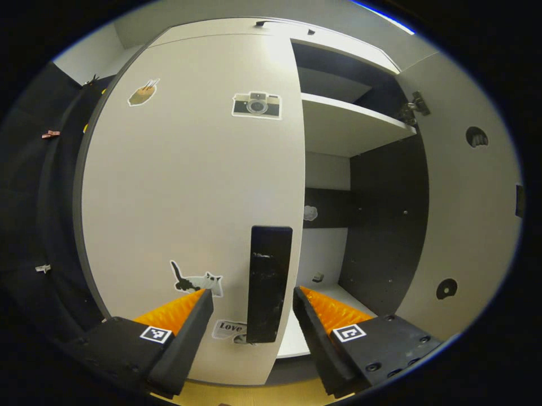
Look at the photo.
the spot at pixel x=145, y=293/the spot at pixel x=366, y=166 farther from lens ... The spot at pixel x=366, y=166.
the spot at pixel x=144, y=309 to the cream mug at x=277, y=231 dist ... Not in view.
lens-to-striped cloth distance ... Not in the image.
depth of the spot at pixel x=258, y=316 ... 12.9 centimeters.
